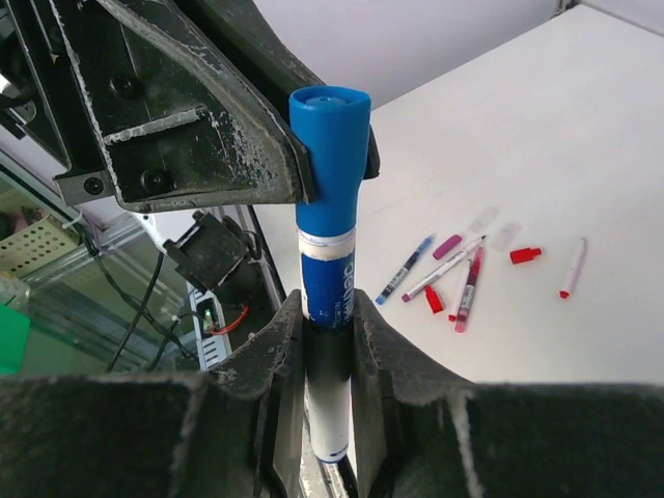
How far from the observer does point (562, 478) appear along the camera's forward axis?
3.0 centimetres

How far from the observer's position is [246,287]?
1.775 ft

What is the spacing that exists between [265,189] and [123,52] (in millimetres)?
65

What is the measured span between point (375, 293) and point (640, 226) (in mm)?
320

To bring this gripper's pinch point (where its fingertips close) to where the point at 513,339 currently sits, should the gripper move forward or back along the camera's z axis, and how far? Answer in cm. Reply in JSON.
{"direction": "forward", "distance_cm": 28.8}

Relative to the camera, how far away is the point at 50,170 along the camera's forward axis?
2.144 ft

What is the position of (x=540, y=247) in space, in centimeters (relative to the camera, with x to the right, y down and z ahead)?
(24.8, -0.2, 48.9)

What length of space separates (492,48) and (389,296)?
0.61 m

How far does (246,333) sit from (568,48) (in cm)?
70.1

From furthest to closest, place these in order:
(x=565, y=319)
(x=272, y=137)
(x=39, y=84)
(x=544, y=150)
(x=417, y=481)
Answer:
(x=544, y=150) > (x=565, y=319) > (x=39, y=84) > (x=272, y=137) > (x=417, y=481)

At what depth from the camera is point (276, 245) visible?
2.037ft

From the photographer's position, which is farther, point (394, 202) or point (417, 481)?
point (394, 202)

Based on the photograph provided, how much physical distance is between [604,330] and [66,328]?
84.8 cm

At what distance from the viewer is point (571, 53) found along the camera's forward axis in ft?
2.21

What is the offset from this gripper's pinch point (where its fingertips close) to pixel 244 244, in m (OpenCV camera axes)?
(-0.108, -0.022, 0.340)

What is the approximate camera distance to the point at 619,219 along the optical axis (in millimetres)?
479

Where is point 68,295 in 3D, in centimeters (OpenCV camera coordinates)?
(-51.1, 8.9, 77.0)

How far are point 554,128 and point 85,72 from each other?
0.63 metres

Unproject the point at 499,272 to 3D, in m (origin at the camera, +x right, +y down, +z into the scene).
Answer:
(0.198, 0.028, 0.486)

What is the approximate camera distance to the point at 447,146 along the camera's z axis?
0.63 meters

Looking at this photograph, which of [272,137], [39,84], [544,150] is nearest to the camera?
[272,137]

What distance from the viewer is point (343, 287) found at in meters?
0.11

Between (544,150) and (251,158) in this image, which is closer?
(251,158)

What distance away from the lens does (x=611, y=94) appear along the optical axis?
1.950ft

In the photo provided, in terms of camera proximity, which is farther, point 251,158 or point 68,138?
point 68,138

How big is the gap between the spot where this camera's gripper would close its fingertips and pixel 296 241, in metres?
0.47

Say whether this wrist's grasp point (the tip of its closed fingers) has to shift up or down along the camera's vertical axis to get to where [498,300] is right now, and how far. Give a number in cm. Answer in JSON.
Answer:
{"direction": "down", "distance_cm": 4.3}
